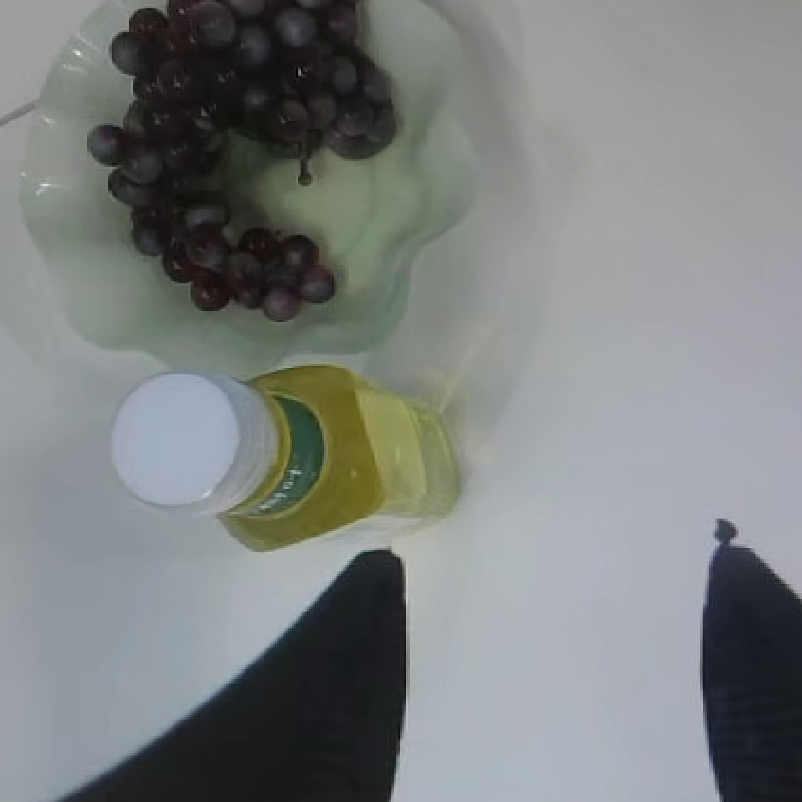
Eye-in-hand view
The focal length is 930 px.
Q: Should the gripper head right in the camera's view if it wants to get sideways closer to the bottle at pixel column 296, row 454?
A: no
Q: If the camera wanted to lean toward the white cap at pixel column 196, row 438, which way would it lean, left or right?
A: left
Q: Which way should the white cap at pixel column 196, row 438 slide to get farther from the centre of the photo, right or left?
A: left
Q: From the camera's view, does the bottle at pixel column 296, row 454 add to the count of things on the gripper's right side?
A: no
